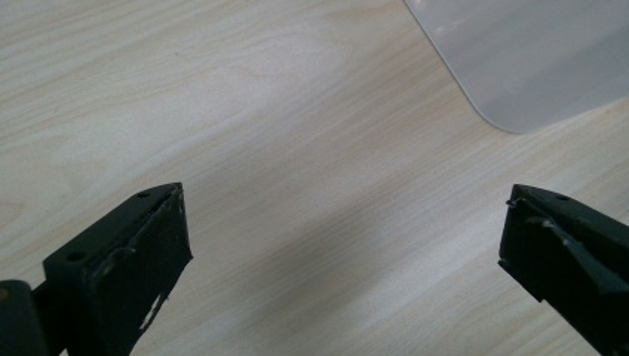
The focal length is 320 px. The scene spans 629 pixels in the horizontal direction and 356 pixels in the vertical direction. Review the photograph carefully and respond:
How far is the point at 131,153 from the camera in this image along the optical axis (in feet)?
0.518

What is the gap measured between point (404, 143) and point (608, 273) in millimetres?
115

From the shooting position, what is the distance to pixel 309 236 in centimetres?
15.9

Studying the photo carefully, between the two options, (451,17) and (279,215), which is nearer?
(279,215)

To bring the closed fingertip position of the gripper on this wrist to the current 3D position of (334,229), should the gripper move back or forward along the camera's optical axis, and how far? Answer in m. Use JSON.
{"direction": "forward", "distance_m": 0.047}

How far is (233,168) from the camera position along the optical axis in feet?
0.528

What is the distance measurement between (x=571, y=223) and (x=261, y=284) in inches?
4.86

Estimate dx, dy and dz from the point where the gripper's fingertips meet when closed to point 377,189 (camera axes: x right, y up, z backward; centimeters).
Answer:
(2.3, 0.2, -5.2)

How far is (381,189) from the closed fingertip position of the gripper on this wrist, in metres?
0.058

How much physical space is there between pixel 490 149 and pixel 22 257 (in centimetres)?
23.7

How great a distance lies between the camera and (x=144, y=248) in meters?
0.071

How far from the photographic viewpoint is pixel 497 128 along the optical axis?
17.7cm

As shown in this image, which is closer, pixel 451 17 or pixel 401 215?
pixel 401 215

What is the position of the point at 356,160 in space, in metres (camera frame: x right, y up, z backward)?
(0.022, 0.009, -0.167)

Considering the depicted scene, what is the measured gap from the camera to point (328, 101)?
0.560 ft

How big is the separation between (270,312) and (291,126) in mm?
92

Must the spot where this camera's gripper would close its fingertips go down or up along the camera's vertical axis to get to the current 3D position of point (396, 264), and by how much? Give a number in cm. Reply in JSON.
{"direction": "down", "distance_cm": 3.6}

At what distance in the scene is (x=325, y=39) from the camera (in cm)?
17.7

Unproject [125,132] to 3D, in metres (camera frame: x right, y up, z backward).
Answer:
(-0.094, 0.023, -0.159)

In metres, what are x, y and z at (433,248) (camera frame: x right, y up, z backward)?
(0.060, -0.036, -0.163)

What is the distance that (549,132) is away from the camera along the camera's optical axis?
0.586 ft

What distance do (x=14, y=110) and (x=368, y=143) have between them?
17.7 cm

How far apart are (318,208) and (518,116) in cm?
12.4

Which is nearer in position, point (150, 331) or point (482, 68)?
point (150, 331)

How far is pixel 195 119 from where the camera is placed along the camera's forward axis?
0.163 metres
